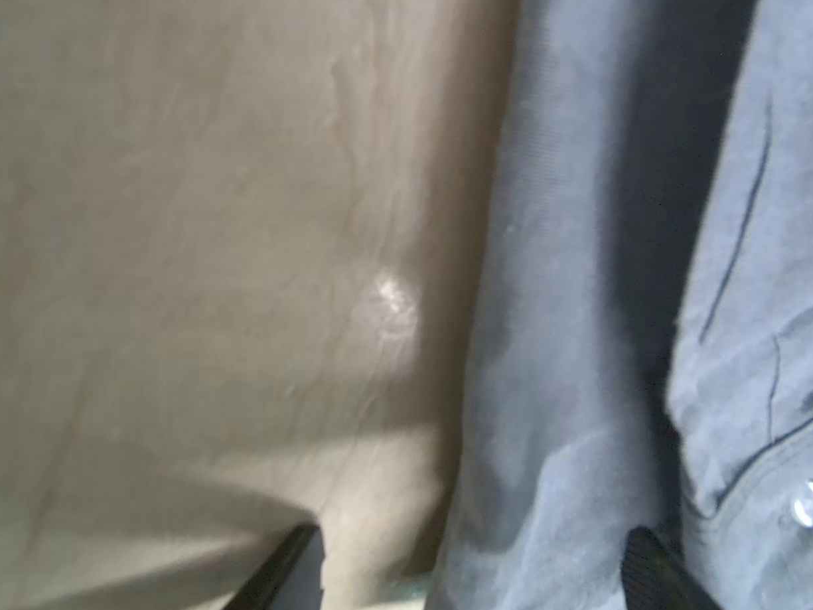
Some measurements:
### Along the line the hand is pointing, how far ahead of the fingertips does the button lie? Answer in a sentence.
The axial distance from the jaws to the button is 30 mm.

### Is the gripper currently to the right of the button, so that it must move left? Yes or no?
No.

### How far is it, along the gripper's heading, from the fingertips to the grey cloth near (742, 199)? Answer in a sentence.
Along where the gripper points, the separation between its tips and the grey cloth is 14 mm.

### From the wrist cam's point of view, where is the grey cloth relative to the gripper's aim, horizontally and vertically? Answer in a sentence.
Before approaching the grey cloth, the arm must first move 48 mm to the right and 68 mm up.

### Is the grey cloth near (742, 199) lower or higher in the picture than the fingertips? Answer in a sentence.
In the picture, the grey cloth near (742, 199) appears higher than the fingertips.

